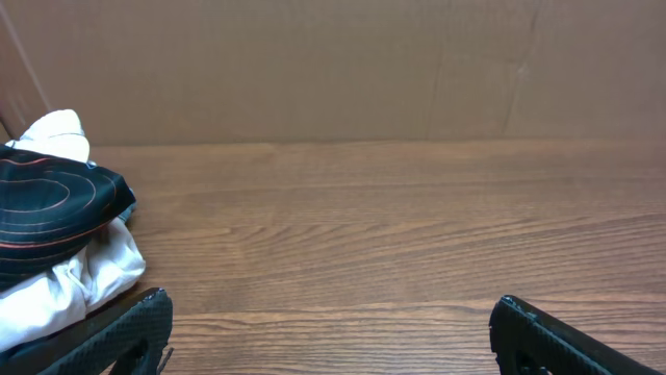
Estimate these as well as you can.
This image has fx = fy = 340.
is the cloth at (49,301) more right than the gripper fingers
no
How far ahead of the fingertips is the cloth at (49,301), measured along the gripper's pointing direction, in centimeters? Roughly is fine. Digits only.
10
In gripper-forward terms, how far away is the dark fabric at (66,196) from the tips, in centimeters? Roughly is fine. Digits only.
15
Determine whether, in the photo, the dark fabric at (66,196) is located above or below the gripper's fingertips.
above
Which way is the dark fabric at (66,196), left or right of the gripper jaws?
left
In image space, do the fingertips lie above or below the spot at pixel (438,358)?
above
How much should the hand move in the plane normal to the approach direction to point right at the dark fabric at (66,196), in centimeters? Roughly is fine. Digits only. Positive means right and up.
-20, -4
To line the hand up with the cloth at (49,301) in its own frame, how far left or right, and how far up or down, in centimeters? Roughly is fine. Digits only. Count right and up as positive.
-20, -10
